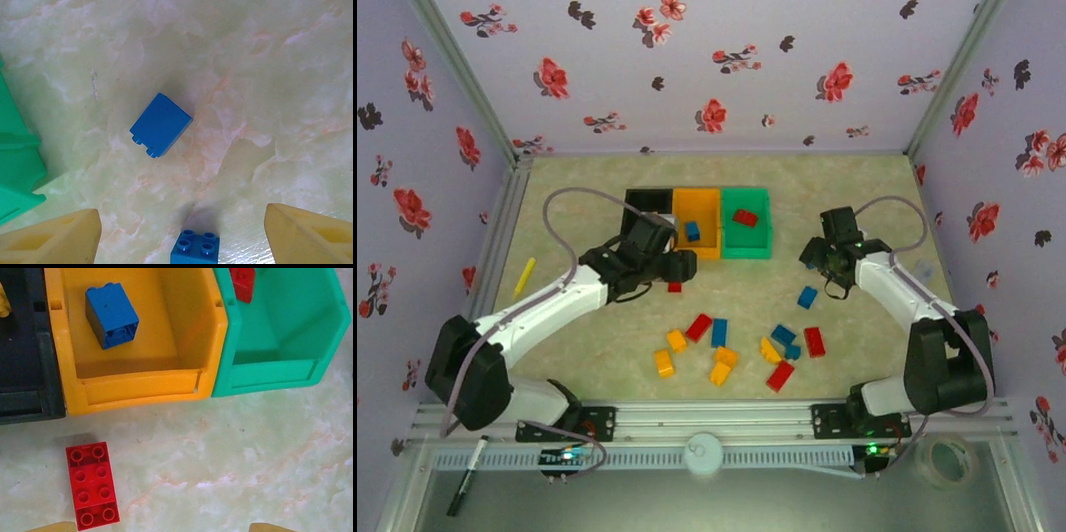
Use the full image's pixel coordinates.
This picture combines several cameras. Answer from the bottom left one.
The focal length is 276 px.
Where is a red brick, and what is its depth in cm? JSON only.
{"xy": [92, 485], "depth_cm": 21.0}
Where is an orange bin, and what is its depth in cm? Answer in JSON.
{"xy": [146, 389], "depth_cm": 21.6}
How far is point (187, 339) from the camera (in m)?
0.243
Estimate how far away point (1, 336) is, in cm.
23.0
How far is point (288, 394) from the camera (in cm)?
29.9
